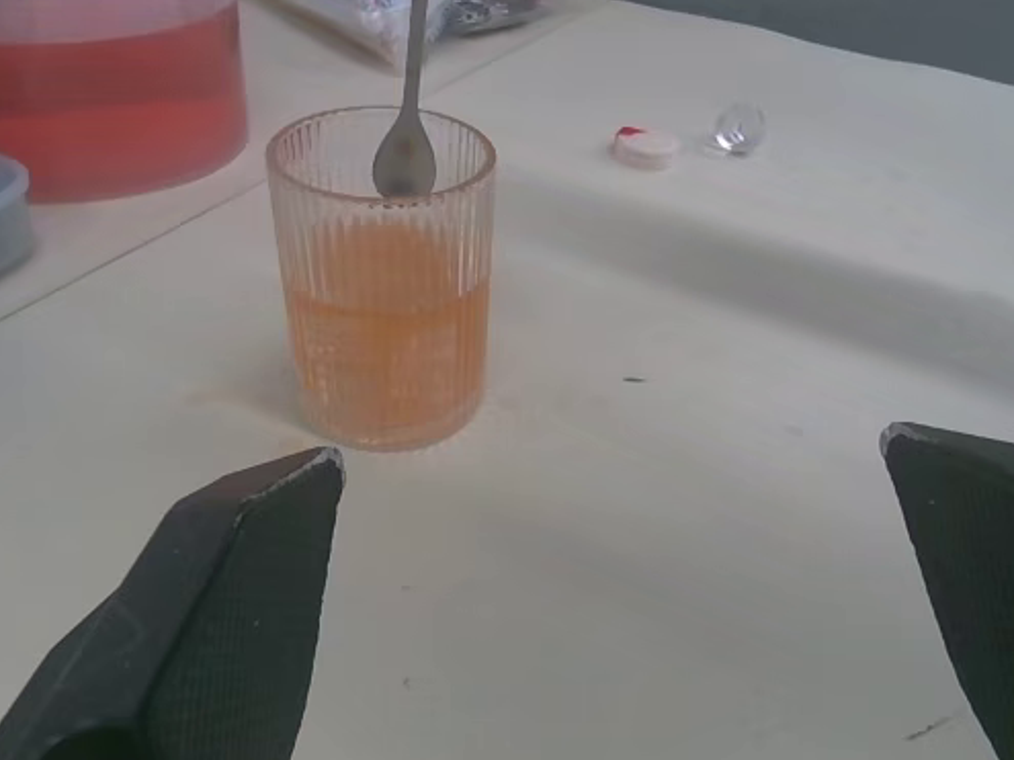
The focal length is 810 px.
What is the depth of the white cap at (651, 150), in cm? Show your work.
Physical span: about 3.6 cm
Opposite edges: (613, 144), (676, 154)
Apparent span = sqrt((676 - 613)^2 + (154 - 144)^2) = 64 px
Depth = focal length * physical span / apparent span = 810 * 3.6 / 64 = 45.6 cm
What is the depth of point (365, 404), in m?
0.256
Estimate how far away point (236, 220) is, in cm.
38.5
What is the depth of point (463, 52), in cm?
58.4
